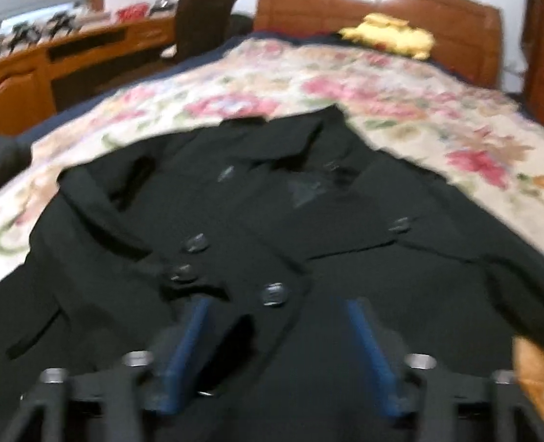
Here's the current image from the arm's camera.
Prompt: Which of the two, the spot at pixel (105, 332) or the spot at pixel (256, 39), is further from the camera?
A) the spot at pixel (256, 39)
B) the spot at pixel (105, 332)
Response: A

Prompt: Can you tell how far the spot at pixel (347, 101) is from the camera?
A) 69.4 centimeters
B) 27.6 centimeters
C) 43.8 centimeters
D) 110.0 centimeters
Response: A

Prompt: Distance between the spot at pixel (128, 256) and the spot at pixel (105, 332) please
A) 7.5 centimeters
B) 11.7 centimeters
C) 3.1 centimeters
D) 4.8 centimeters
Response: A

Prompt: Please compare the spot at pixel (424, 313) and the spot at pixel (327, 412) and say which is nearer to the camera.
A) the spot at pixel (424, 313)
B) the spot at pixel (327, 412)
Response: B

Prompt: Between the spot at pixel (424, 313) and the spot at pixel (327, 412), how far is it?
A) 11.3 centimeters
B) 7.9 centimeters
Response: A

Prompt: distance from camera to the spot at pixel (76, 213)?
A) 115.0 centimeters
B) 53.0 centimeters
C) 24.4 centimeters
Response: C

